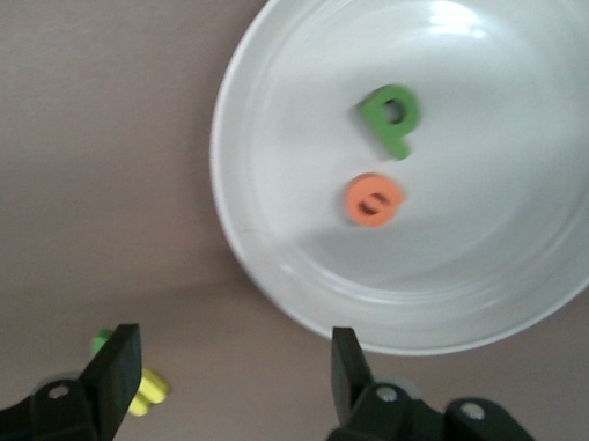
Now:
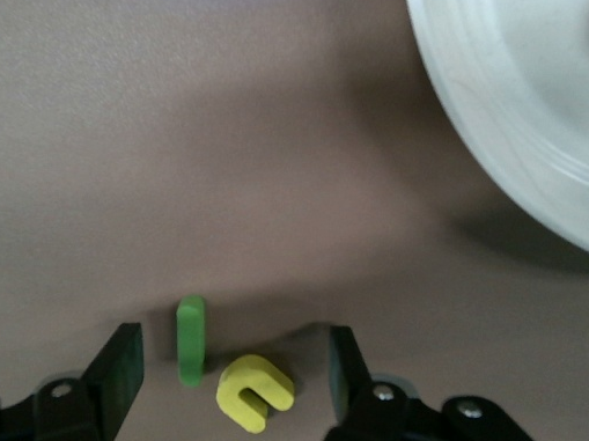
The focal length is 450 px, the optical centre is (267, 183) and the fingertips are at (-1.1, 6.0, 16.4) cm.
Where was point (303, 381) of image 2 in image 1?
[172, 385]
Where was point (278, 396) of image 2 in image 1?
[154, 394]
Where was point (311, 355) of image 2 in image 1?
[176, 370]
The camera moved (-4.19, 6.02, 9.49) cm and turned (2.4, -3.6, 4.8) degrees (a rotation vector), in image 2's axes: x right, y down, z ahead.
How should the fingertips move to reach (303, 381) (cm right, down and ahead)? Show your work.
Same point in image 1: (172, 385)
Lens distortion: small
Corrected for the turn = (172, 385) rotated by (-2.4, 3.6, -4.8) degrees = (218, 412)
Shift in x = 218 - 303 = -85 px
Pixels from centre = 218 - 267 = -49 px
Depth = (focal length · move right - pixels from centre · move ahead) / shift = (450 · (-4.19) - (-49) · 9.49) / (-85) = (-1885.5 - (-465.01)) / (-85) = -1420.49 / (-85) = 16.7 cm
Right of the camera = (x - centre x) · depth / focal length = (303 - 267) · 16.7 / 450 = 1.3 cm
Down from the camera = (y - centre y) · depth / focal length = (381 - 183) · 16.7 / 450 = 7.3 cm
Offset = (right, down, depth) - fingertips = (1.3, 7.3, 16.7) - (-1.1, 6.0, 16.4) = (2.4, 1.3, 0.3) cm
If I closed now, would that point be between the fingertips? maybe
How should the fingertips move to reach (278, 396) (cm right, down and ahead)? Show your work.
Same point in image 1: (154, 394)
Lens distortion: small
Corrected for the turn = (154, 394) rotated by (-2.4, 3.6, -4.8) degrees = (200, 422)
Shift in x = 200 - 278 = -78 px
Pixels from centre = 200 - 267 = -67 px
Depth = (focal length · move right - pixels from centre · move ahead) / shift = (450 · (-4.19) - (-67) · 9.49) / (-78) = (-1885.5 - (-635.83)) / (-78) = -1249.67 / (-78) = 16.0 cm
Right of the camera = (x - centre x) · depth / focal length = (278 - 267) · 16.0 / 450 = 0.4 cm
Down from the camera = (y - centre y) · depth / focal length = (396 - 183) · 16.0 / 450 = 7.6 cm
Offset = (right, down, depth) - fingertips = (0.4, 7.6, 16.0) - (-1.1, 6.0, 16.4) = (1.5, 1.6, -0.4) cm
If I closed now, would that point be between the fingertips? maybe
